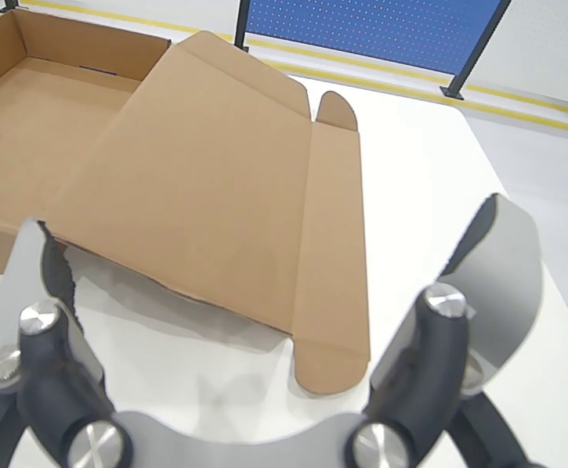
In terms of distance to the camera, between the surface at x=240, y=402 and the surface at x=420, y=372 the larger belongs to the surface at x=240, y=402.
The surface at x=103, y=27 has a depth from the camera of 414 millimeters.
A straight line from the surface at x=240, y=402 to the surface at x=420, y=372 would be 218 millimeters long.
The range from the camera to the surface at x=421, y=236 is 408 millimeters.
